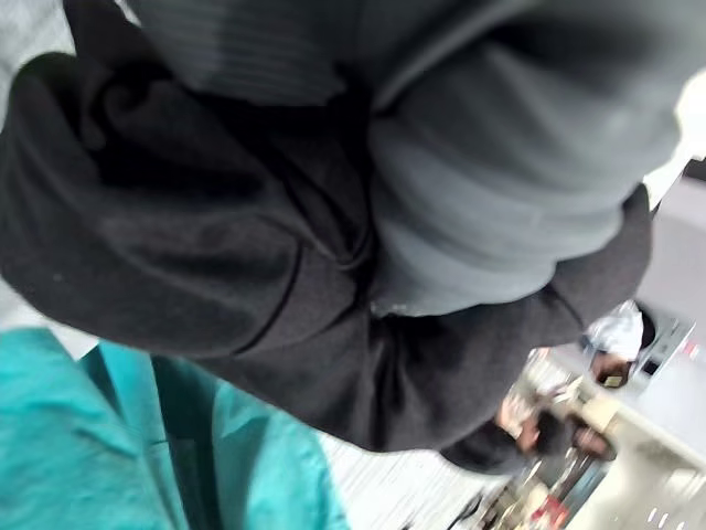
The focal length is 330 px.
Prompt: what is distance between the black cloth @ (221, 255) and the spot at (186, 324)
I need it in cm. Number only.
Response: 1.9

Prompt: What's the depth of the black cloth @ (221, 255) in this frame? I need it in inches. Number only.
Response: 3.0

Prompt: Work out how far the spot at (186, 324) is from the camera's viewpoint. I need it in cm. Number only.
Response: 7.9

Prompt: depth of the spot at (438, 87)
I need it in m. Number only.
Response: 0.063

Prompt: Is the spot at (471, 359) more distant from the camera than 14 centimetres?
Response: no

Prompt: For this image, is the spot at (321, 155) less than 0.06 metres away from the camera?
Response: no

